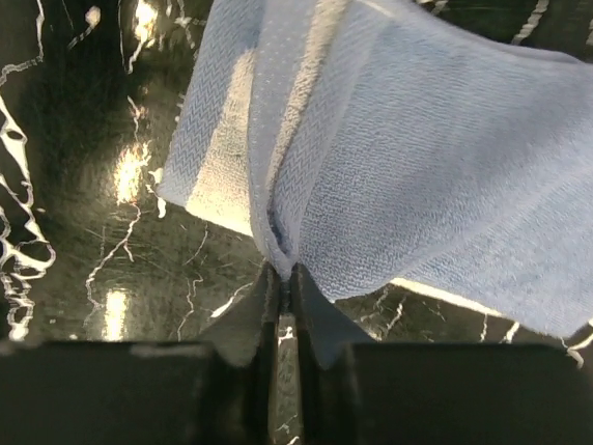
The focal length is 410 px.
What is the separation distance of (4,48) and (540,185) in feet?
0.784

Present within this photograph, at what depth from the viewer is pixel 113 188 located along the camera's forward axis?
19.3 cm

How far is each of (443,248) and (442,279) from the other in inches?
0.80

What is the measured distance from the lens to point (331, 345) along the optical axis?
76 millimetres

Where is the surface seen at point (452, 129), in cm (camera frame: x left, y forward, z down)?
(-6.8, 17.8, -4.1)

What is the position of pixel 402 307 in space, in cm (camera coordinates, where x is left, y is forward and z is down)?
(-6.2, 23.7, 5.0)

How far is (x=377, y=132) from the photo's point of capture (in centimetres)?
17.6

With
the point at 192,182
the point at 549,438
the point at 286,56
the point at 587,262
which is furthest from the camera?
the point at 587,262

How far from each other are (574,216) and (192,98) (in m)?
0.187

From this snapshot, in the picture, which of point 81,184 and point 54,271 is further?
point 54,271

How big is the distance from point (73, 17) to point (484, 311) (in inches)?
9.96

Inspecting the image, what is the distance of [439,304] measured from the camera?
9.35 inches

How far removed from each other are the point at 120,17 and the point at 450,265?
184mm

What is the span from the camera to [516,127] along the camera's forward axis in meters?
0.178

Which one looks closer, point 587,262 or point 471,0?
point 471,0

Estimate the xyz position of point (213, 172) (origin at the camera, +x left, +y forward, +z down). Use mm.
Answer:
(36, 176, -22)

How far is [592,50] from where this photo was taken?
0.175 meters

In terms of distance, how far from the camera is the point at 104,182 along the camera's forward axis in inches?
7.54

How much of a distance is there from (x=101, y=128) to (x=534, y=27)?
0.629 ft

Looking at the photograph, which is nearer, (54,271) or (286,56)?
(286,56)

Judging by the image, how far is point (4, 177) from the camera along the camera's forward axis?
188 mm

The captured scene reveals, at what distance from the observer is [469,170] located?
18.2 cm

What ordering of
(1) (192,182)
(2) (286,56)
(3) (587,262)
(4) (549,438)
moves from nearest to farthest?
(4) (549,438) → (2) (286,56) → (1) (192,182) → (3) (587,262)
